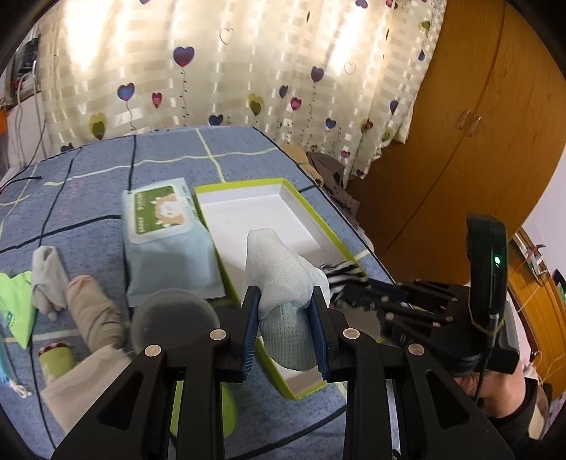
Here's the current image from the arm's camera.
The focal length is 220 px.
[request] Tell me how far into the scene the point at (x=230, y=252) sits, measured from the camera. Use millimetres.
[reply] 264 mm
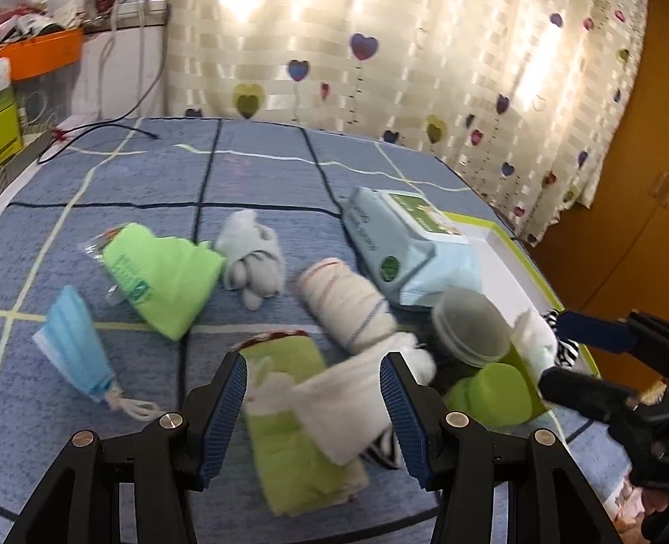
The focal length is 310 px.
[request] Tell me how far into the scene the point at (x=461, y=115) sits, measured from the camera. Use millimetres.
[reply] 678 mm
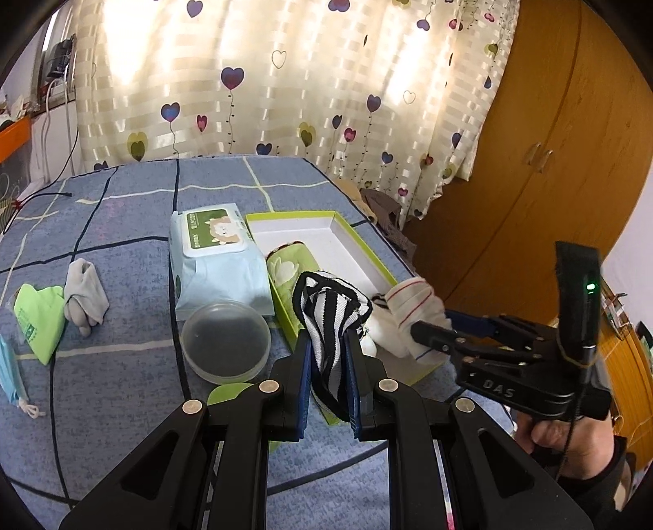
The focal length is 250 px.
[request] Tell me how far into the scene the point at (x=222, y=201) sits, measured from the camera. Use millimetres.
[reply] 394 mm
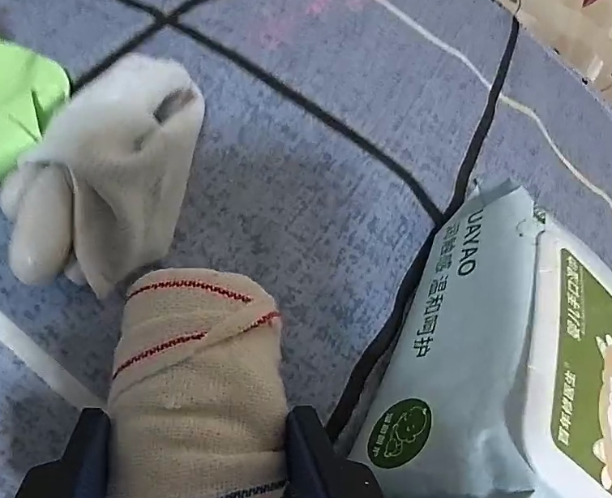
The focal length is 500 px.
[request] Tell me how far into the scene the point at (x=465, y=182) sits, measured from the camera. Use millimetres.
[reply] 254 mm
